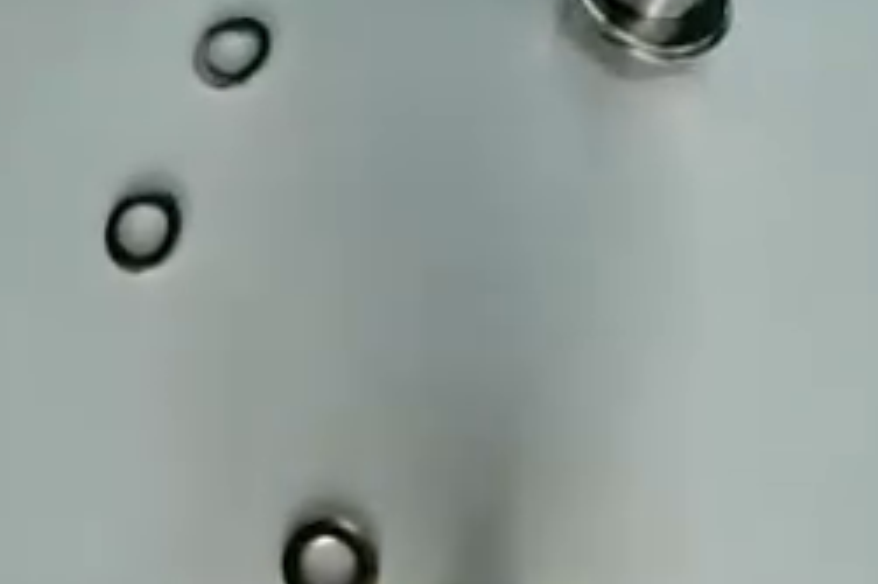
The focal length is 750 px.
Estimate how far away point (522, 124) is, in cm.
15.4
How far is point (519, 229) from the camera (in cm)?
15.1
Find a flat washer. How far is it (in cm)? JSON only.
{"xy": [330, 561], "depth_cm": 14.1}
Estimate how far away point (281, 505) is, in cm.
14.3
